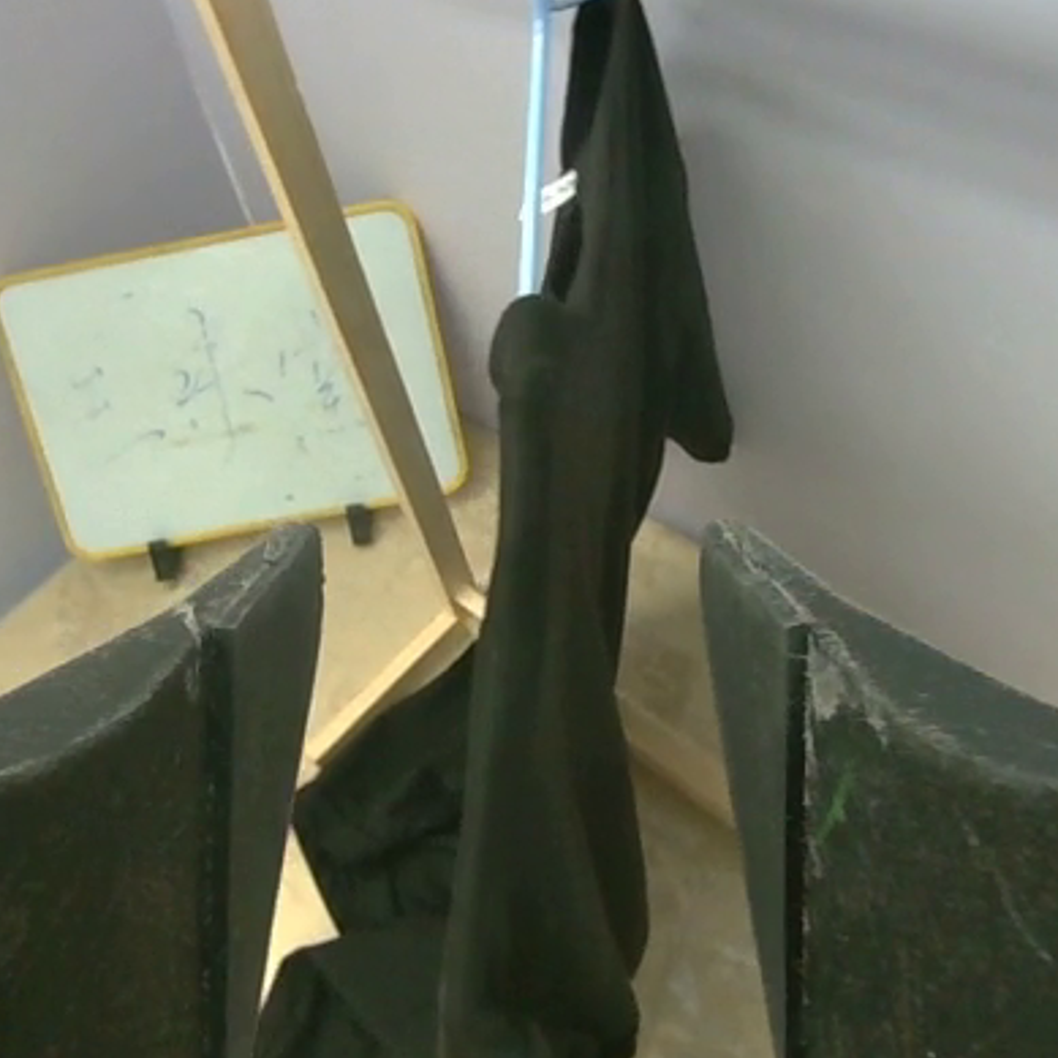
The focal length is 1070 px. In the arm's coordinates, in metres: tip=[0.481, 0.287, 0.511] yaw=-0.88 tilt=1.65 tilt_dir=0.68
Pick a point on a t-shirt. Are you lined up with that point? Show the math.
T-shirt: pixel (474, 830)
Going straight down, the gripper lands at: (576, 795)
Error right in the picture ≈ -0.019 m
Error up in the picture ≈ -0.008 m
Picture right, in the arm's axes = (cos(yaw), sin(yaw)) = (cos(-0.88), sin(-0.88)) = (0.637, -0.771)
Picture up, in the arm's axes = (-sin(yaw), cos(yaw)) = (0.771, 0.637)
Move = error right * picture right + error up * picture up = -0.019 * (0.637, -0.771) + (-0.008) * (0.771, 0.637) = (-0.018, 0.010) m
Target = tip + move = (0.481, 0.287) + (-0.018, 0.010) = (0.463, 0.297) m
Length of the move = sqrt((-0.018)^2 + 0.010^2) = 0.021 m
Lined up (within 0.02 m)? 0.021 >= 0.02, so no
